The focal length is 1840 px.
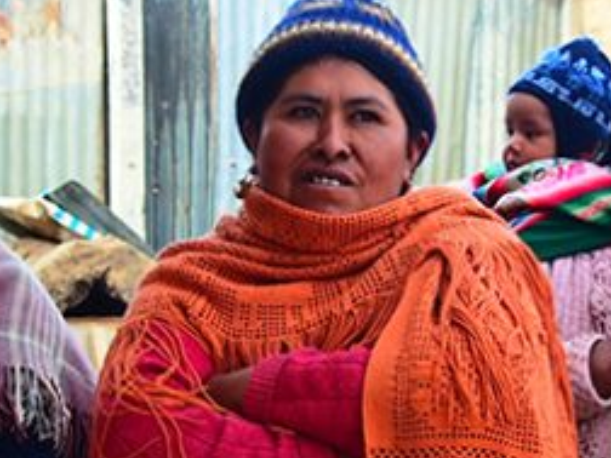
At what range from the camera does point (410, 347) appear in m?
2.34

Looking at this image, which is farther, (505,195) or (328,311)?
(505,195)

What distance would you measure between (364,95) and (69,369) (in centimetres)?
81

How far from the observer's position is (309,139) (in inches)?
101

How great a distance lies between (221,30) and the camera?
427 inches

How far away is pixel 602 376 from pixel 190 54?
26.7 ft

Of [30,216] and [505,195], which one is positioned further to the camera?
[30,216]

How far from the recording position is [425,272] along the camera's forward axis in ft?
7.95

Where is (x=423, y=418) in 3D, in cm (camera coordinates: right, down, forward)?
(15, 24, 231)

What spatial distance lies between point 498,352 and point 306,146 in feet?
1.42

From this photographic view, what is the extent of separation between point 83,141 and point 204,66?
823 millimetres

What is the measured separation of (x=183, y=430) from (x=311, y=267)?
0.32 m

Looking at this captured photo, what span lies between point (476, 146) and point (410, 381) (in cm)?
931

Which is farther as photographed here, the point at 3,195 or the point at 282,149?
the point at 3,195

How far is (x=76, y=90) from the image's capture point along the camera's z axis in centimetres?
1068

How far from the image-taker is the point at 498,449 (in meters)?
2.31

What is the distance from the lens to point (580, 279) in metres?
3.00

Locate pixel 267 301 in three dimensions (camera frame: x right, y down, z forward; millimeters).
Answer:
(-51, 100, 2543)

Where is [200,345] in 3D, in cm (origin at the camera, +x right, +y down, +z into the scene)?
(-14, 16, 252)

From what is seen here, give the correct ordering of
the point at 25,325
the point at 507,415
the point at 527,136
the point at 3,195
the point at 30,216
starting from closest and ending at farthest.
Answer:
the point at 507,415 → the point at 25,325 → the point at 527,136 → the point at 30,216 → the point at 3,195

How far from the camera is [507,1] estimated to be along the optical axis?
1145cm

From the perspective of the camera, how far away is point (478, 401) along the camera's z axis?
2312 mm

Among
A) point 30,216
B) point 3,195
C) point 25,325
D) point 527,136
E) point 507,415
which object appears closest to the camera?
point 507,415
